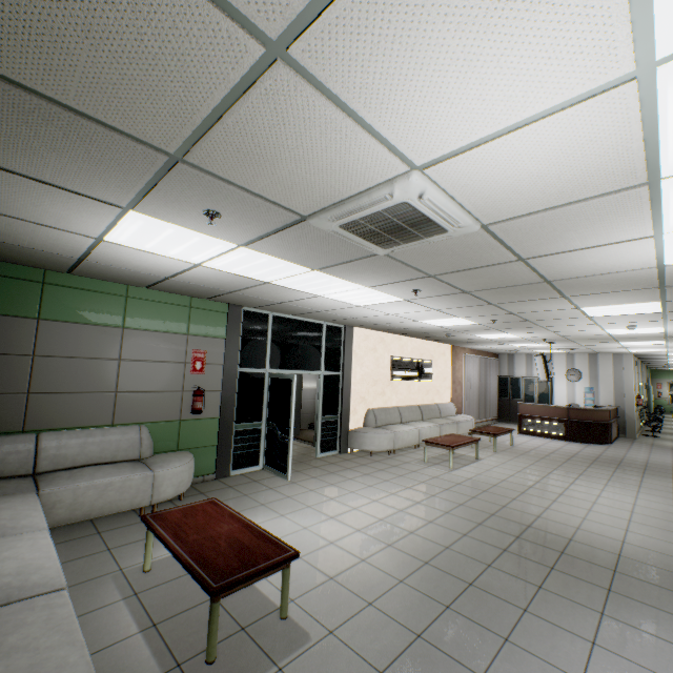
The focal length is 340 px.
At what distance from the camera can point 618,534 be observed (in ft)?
15.4

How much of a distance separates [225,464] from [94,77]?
6145 mm

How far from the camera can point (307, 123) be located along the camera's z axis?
165cm

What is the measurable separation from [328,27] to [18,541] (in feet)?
13.2

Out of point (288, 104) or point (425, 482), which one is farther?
point (425, 482)

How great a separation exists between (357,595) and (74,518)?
3.45 m

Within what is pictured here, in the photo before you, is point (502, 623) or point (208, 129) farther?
point (502, 623)

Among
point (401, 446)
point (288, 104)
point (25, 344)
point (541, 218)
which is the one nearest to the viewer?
point (288, 104)

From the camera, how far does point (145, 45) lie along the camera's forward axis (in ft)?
4.21

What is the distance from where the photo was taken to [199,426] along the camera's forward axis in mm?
6059

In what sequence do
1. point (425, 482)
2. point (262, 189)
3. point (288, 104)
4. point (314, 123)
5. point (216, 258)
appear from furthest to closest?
point (425, 482)
point (216, 258)
point (262, 189)
point (314, 123)
point (288, 104)

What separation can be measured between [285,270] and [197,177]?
2.02m

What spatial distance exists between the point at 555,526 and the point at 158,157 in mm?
6370

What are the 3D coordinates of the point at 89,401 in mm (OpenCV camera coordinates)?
(-3613, 947, 4930)

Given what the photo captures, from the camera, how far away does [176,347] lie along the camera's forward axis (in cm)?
582

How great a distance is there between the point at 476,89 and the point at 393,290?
139 inches

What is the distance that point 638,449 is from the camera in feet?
35.7

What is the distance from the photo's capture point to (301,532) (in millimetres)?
4332

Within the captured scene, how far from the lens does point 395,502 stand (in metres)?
5.50

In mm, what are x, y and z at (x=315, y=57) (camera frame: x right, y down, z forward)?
(-79, -1076, 1297)

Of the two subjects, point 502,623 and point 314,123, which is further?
point 502,623

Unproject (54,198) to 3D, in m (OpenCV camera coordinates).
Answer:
(-2.13, -1.04, 2.54)

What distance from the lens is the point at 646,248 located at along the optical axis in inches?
117
